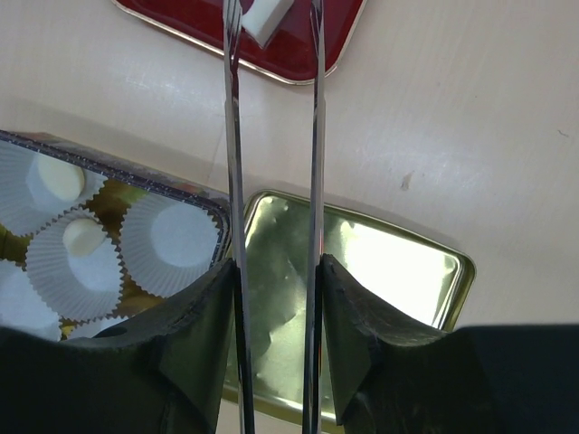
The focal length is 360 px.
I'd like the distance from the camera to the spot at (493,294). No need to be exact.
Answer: 27 cm
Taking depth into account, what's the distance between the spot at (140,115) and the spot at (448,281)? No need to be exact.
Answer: 26 cm
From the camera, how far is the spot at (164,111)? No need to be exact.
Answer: 26 cm
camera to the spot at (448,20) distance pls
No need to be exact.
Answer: 24 cm
